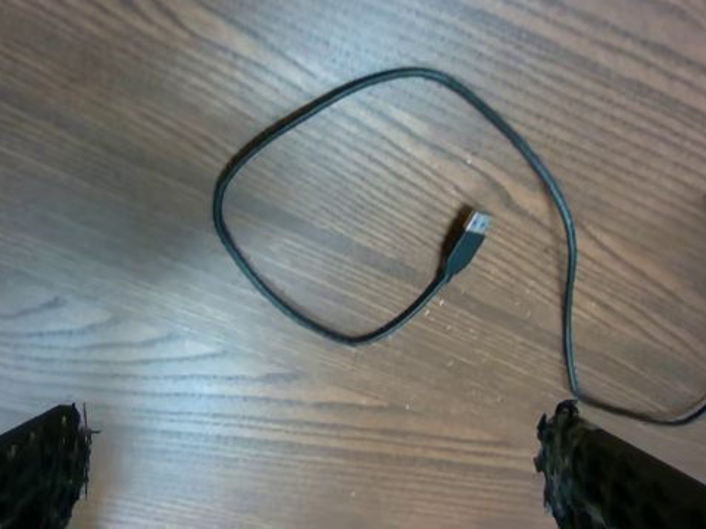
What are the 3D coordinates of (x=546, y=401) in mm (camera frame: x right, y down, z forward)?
(142, 102, 361)

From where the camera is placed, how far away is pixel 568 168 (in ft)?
0.943

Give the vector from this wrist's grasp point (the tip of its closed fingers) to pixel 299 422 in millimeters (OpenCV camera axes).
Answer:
(-28, 70, 218)

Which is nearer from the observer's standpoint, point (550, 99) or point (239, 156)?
point (239, 156)

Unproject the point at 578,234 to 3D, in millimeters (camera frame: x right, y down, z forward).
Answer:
(141, -19, 308)

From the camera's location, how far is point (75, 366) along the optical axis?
25.8 cm

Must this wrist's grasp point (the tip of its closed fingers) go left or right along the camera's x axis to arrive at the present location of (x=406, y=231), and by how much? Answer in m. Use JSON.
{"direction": "right", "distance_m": 0.038}

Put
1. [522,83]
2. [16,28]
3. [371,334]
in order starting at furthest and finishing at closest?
[371,334] > [522,83] > [16,28]

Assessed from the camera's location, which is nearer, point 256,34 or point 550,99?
point 256,34

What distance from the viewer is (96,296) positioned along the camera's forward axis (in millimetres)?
245

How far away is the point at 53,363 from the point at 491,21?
295 millimetres

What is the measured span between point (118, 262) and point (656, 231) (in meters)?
0.331

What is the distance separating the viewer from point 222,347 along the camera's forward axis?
277 millimetres

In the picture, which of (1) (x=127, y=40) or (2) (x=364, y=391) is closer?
(1) (x=127, y=40)

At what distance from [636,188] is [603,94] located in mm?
67

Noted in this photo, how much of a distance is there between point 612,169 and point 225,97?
22.9cm

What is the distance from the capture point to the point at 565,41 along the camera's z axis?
0.844 feet

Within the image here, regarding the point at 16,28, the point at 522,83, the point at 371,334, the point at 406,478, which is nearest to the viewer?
the point at 16,28

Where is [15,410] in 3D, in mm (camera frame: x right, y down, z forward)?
(-193, 84, 258)

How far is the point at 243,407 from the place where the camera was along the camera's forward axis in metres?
0.297

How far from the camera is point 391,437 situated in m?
0.337

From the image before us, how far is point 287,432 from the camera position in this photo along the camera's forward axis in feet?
1.028

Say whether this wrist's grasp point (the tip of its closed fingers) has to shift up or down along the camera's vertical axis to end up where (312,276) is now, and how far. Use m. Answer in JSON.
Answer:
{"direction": "up", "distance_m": 0.027}

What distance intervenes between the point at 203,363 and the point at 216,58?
168 mm

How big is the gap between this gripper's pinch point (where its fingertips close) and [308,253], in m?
0.177

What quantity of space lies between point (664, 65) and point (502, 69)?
99 millimetres

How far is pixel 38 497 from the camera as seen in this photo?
0.078 meters
